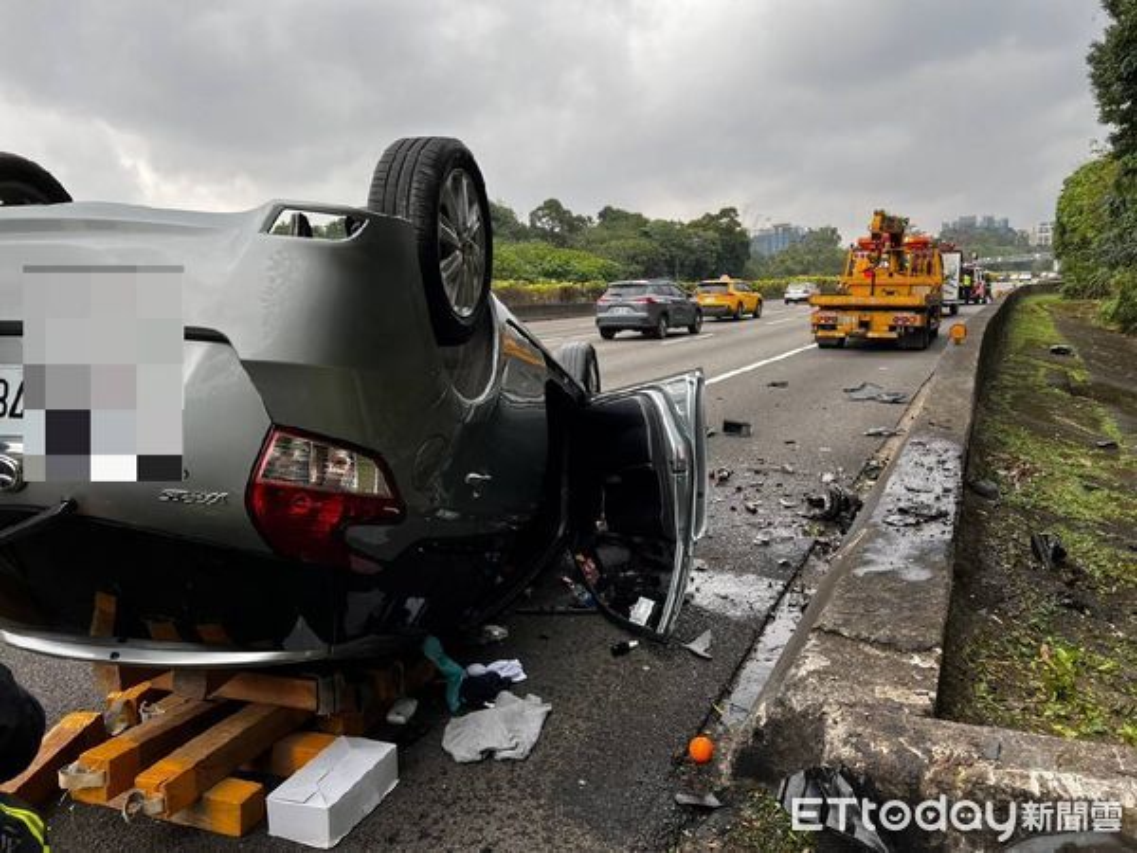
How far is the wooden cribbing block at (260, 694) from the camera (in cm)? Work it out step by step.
Endpoints: (214, 691), (318, 708)
Actual size ≈ 30.5 cm
Size in pixels = √((318 - 214)² + (708 - 691)²) = 105 px
Focal length ≈ 870 px
Distance = focal length × actual size / size in pixels = 870 × 30.5 / 105 = 252.7 cm
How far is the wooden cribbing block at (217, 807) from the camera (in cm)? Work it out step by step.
Endpoints: (169, 821), (266, 791)
Actual size ≈ 26.8 cm
Size in pixels = √((266 - 169)² + (821 - 791)²) = 102 px
Distance = focal length × actual size / size in pixels = 870 × 26.8 / 102 = 228.6 cm
